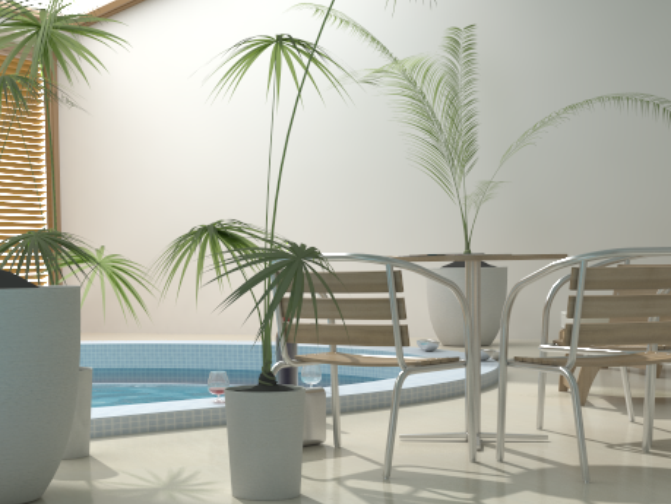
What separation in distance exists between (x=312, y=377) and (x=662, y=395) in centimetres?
185

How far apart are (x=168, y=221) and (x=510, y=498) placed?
969cm

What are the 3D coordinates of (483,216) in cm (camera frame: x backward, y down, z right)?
(-1185, -30, 129)

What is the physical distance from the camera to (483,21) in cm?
1187

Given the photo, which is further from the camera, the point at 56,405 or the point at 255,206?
the point at 255,206

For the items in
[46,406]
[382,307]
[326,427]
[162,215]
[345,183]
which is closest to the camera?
[46,406]

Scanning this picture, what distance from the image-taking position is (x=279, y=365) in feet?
15.2

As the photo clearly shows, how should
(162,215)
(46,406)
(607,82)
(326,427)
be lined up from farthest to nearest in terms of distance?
(162,215) → (607,82) → (326,427) → (46,406)

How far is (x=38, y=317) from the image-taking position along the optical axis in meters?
3.61

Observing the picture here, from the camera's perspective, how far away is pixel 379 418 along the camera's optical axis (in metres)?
5.86

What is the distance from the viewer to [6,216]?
13350mm

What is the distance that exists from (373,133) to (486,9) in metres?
1.47

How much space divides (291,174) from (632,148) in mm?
3172

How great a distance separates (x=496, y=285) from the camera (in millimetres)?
10709

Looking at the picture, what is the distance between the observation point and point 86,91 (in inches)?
538

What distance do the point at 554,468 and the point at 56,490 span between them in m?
1.67

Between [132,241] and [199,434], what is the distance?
327 inches

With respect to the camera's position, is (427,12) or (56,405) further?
(427,12)

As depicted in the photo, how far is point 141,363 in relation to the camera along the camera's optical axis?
34.1 ft

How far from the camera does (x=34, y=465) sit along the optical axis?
12.0 feet

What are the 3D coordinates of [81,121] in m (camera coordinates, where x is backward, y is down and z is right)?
(-13.70, -1.39, -2.69)

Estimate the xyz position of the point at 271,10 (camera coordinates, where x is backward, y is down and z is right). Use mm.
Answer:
(-12745, -2314, -634)

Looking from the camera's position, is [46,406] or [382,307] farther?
[382,307]
